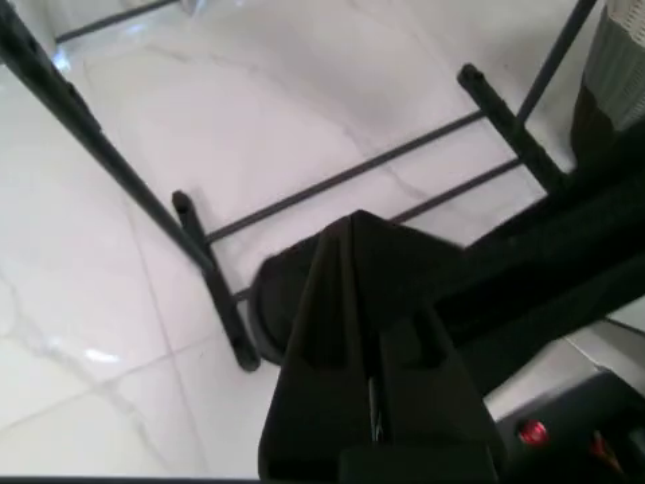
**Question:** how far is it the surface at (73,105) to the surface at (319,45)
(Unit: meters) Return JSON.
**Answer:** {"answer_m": 0.837}

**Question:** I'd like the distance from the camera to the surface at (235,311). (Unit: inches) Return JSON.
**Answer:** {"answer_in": 32.8}

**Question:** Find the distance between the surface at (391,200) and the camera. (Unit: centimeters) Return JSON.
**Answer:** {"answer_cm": 93.7}

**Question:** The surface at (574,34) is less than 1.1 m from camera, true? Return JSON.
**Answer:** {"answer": true}

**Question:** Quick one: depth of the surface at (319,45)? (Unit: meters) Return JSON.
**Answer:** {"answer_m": 1.127}

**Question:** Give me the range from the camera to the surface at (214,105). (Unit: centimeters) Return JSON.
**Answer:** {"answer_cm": 105.9}

